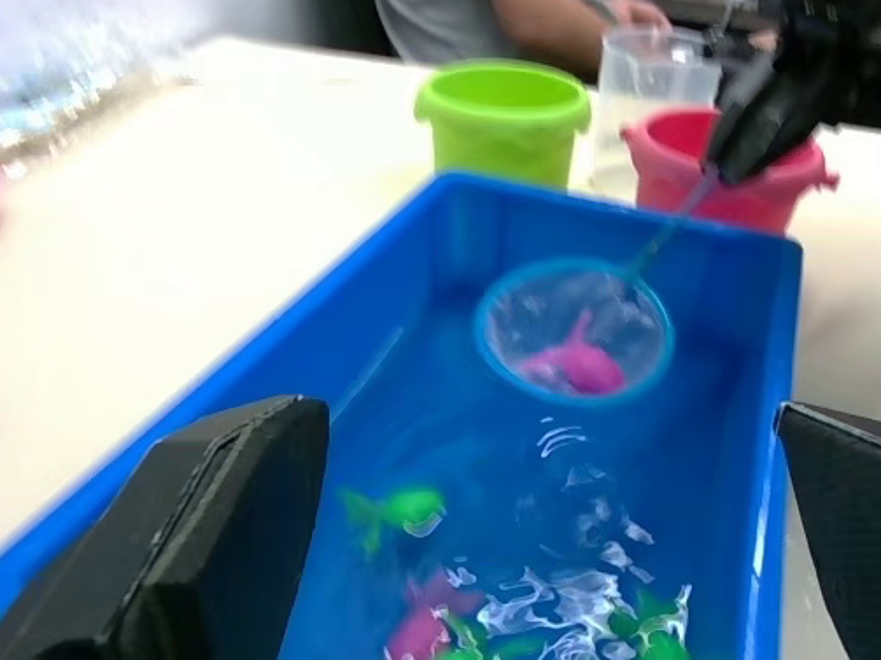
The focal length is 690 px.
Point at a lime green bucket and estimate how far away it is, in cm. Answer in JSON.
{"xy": [507, 118], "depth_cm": 42.5}
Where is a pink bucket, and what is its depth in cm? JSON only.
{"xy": [669, 182], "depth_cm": 38.6}
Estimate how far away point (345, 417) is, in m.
0.31
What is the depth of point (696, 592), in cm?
24.2
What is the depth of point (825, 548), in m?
0.09
